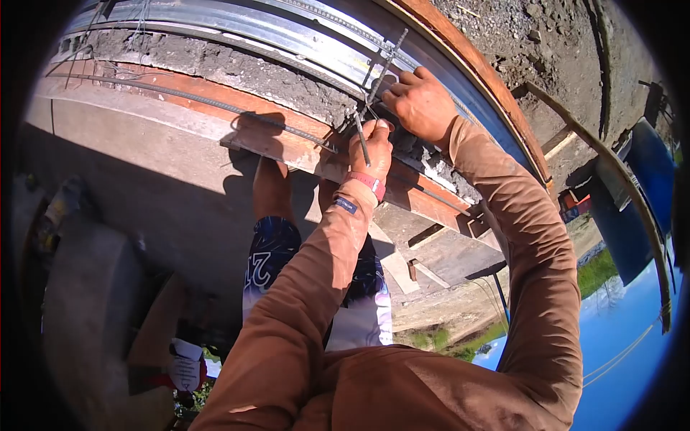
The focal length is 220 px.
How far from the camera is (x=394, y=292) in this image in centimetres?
241.0

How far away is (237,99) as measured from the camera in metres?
0.350

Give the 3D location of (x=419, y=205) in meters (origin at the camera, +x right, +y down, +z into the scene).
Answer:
(0.193, -0.029, 0.596)

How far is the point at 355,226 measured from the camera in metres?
0.319

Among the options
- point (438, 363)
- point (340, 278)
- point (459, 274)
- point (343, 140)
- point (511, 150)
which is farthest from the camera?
point (459, 274)

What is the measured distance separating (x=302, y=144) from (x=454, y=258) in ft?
6.228

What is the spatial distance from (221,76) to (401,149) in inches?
15.49

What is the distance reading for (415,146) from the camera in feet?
1.497

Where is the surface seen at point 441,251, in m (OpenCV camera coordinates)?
(0.788, 0.303, 1.790)

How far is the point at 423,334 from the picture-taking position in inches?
273.65

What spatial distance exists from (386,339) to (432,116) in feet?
1.553

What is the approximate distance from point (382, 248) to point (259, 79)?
4.721ft

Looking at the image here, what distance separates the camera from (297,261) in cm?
29.6

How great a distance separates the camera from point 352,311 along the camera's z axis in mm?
476

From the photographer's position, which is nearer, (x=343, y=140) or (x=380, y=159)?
(x=380, y=159)

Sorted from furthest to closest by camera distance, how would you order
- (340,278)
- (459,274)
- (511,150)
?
(459,274) → (511,150) → (340,278)

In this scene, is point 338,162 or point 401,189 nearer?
point 338,162

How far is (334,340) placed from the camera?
1.411 feet

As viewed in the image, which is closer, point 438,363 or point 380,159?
point 438,363

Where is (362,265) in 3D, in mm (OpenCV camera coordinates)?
(32, 123, 545)

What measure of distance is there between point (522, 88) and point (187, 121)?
44.95 inches

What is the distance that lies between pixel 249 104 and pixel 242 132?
0.059m

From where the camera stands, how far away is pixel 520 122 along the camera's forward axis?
1.143 feet
